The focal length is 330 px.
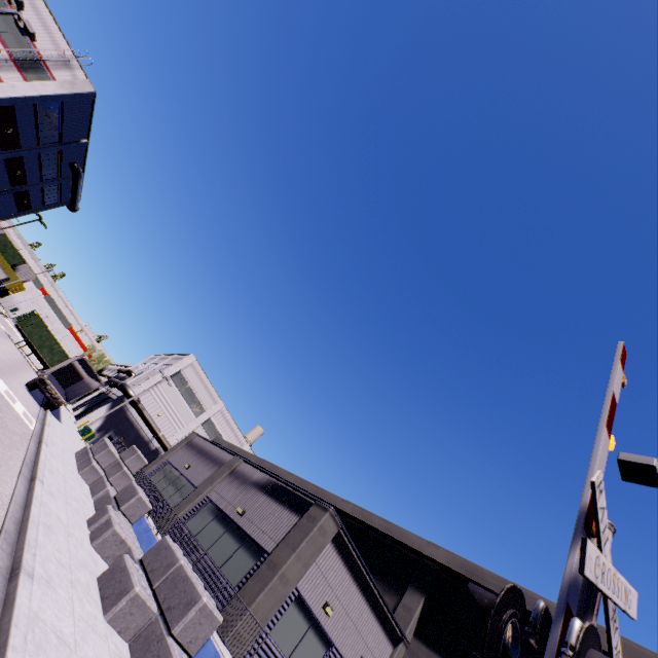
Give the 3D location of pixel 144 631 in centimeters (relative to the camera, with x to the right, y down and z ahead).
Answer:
(-467, 766, 832)

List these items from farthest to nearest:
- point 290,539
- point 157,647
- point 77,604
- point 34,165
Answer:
point 34,165 → point 290,539 → point 157,647 → point 77,604

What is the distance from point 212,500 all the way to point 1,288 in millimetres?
80634

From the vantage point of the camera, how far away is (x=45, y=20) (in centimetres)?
2523

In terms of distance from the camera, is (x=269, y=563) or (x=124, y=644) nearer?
(x=124, y=644)

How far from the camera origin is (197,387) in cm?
4619

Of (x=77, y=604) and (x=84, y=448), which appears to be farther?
(x=84, y=448)

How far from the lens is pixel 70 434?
87.0 ft

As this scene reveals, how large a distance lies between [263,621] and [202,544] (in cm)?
516

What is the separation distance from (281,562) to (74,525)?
274 inches

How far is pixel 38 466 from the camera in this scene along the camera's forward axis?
38.6 ft

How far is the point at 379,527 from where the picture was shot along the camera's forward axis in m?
19.8

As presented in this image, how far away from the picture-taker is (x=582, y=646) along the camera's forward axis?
208 centimetres

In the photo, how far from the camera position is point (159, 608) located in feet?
29.0

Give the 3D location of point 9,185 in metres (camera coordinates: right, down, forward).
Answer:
(-33.51, -15.05, 34.53)

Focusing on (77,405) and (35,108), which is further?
(77,405)

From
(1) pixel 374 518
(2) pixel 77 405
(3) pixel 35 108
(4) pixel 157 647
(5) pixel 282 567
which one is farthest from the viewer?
(2) pixel 77 405

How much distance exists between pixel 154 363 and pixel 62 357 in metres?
14.7

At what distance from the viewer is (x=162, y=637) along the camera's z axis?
26.1ft

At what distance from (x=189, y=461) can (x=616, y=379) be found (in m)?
23.4

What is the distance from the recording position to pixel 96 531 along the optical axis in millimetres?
11695

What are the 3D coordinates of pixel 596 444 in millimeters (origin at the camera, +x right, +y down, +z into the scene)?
(2857, 1234, 3510)

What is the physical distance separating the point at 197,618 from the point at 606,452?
390 inches
